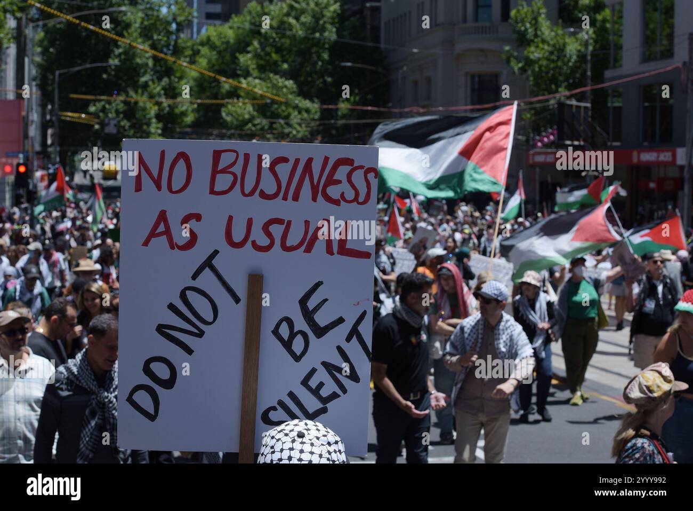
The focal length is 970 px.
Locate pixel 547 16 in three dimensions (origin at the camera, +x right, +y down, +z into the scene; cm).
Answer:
(1156, -1375, 5594)

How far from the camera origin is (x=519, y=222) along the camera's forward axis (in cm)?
2767

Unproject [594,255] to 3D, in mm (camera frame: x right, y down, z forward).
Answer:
(5573, 0, 21812)

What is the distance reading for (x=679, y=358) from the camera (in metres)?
6.09

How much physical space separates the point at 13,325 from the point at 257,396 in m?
2.33

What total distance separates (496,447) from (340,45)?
6397cm

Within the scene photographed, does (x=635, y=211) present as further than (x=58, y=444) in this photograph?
Yes

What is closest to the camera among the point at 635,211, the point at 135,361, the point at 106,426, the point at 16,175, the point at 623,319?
the point at 135,361

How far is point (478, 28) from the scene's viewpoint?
5747 centimetres

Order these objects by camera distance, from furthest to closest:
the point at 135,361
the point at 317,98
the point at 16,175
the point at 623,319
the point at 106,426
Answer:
1. the point at 317,98
2. the point at 16,175
3. the point at 623,319
4. the point at 106,426
5. the point at 135,361

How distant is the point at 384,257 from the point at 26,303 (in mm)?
7538

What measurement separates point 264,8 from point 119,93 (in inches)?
569

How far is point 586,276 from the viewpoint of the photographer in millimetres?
11570

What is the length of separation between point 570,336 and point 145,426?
7621mm

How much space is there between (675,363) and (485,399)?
48.6 inches

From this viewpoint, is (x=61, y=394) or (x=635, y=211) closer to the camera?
(x=61, y=394)

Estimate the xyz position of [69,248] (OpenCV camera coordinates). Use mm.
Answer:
(-5119, -128, 17953)

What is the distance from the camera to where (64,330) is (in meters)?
6.38

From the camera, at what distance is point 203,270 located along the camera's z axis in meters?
3.58

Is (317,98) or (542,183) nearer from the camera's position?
(542,183)

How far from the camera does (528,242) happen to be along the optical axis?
9.89 metres

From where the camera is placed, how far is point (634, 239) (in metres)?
11.5

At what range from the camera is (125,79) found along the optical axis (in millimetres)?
59406
